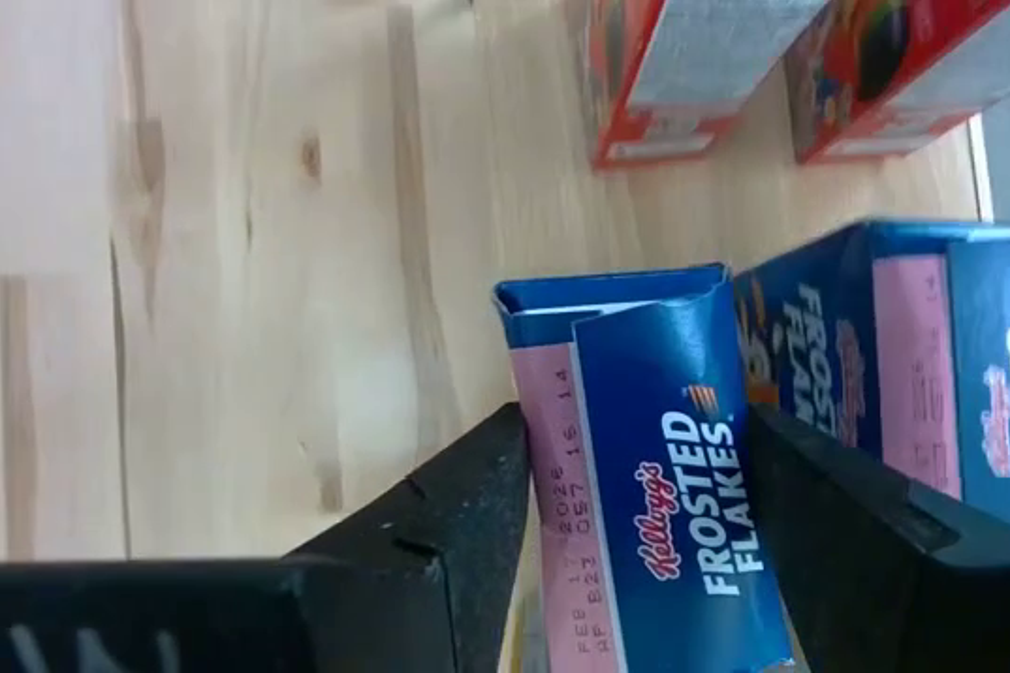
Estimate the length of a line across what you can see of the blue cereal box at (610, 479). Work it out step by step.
Actual size ≈ 3.2 cm
Edge pixels: (537, 490), (742, 460)
Size in pixels = √((742 − 537)² + (490 − 460)²) = 207 px
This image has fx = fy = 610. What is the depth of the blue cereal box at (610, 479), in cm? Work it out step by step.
Distance = focal length × actual size ÷ size in pixels = 610 × 3.2 ÷ 207 = 9.4 cm
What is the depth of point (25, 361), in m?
0.25
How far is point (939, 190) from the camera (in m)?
0.24
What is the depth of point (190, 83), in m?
0.26
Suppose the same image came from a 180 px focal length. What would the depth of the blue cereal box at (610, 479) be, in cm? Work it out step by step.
Distance = focal length × actual size ÷ size in pixels = 180 × 3.2 ÷ 207 = 2.8 cm
